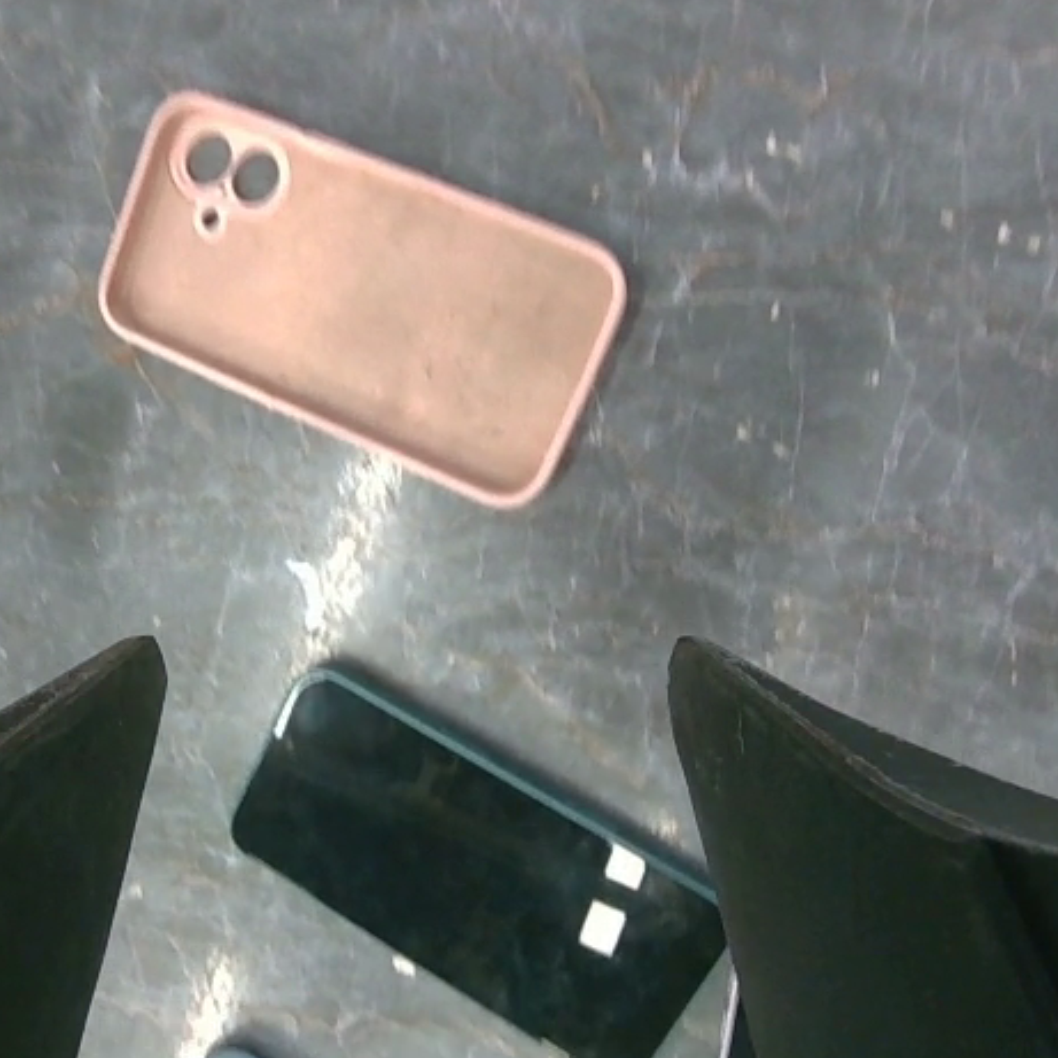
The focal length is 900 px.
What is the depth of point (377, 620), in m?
0.276
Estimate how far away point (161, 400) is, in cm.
28.8
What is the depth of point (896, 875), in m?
0.079
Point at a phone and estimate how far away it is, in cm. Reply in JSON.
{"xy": [487, 877], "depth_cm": 26.5}
